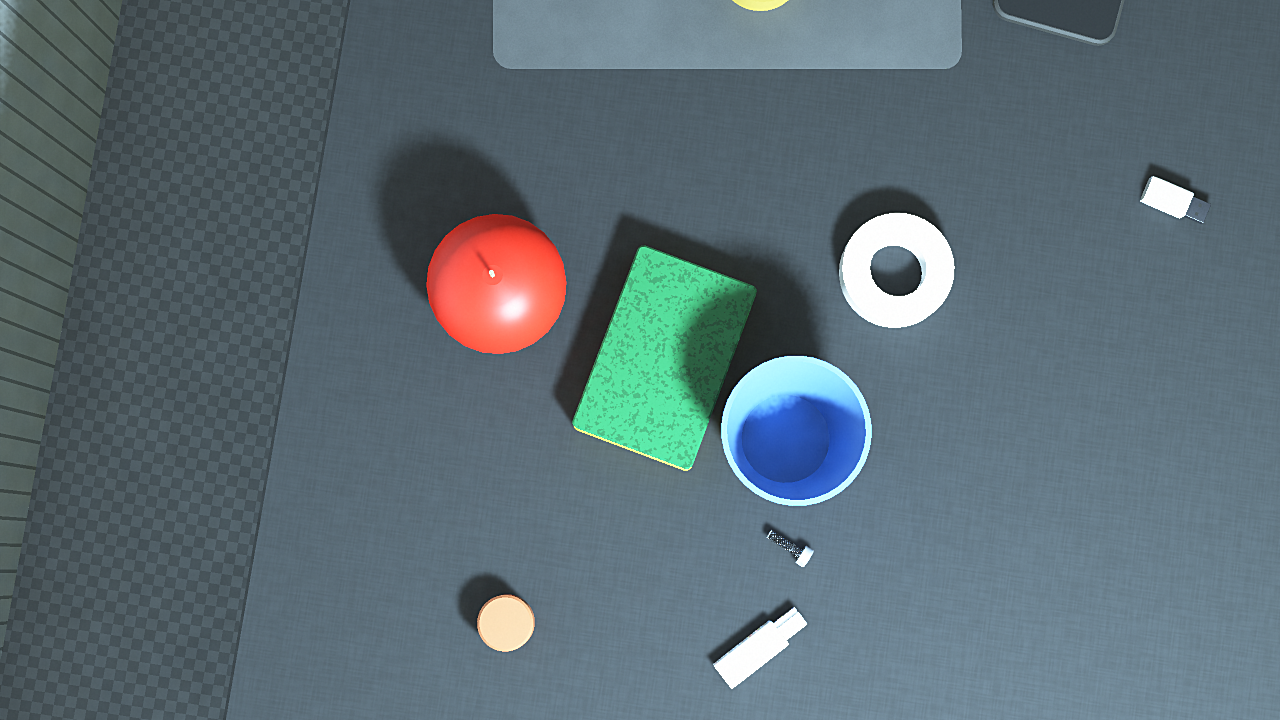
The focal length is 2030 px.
Input: How far is the cylinder at (505, 622) from where the picture was taken (cm)?
Output: 112.0 cm
Input: So how far away from us is the cup at (796, 430) in this picture (cm)?
Output: 115.0 cm
Input: How far off is the sponge at (664, 357) from whoever took this picture (cm)?
Output: 113.3 cm
Input: Find the distance between the bolt at (792, 548) and the sponge at (664, 357). I need it in cm.
Output: 12.9 cm
Input: how far away is the point at (624, 311) from the camera in this shot
I need it in cm.
Output: 113.5 cm
Input: What's the length of the vector from the cylinder at (505, 622) to the cup at (796, 430) (cm)?
Output: 19.6 cm
